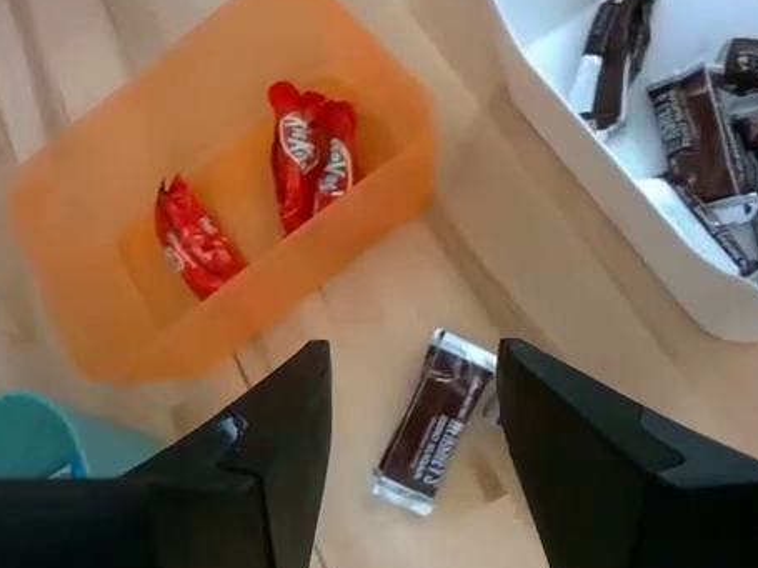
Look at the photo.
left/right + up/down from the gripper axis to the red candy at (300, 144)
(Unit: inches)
left by 1.9 inches; up by 0.9 inches
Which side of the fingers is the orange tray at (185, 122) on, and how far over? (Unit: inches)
left by 4.4 inches
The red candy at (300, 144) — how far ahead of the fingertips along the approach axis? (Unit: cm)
18.1 centimeters
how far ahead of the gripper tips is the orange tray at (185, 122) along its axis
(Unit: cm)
20.2 centimeters
